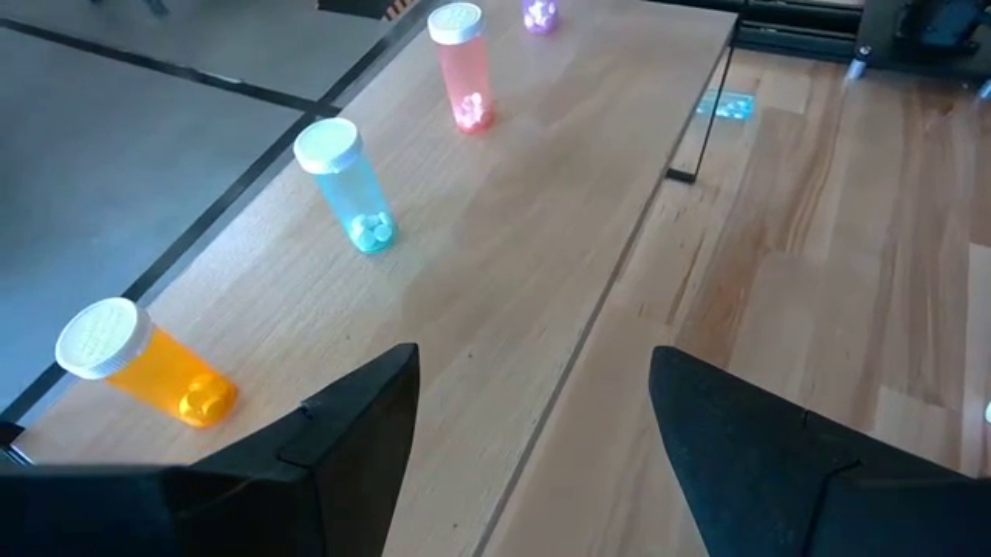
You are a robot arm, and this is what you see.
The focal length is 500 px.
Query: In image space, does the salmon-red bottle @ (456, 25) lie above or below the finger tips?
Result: Above
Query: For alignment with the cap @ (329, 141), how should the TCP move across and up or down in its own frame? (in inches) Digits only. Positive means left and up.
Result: 3.1, 1.6
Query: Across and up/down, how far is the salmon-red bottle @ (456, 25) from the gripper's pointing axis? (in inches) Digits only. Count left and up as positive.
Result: 1.2, 3.5
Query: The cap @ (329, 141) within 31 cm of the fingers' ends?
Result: Yes
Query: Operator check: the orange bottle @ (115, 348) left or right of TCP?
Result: left
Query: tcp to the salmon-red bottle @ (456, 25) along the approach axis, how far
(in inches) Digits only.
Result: 6.6
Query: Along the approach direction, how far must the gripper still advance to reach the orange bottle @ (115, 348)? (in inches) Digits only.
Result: 1.7
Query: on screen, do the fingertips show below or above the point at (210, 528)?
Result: Above
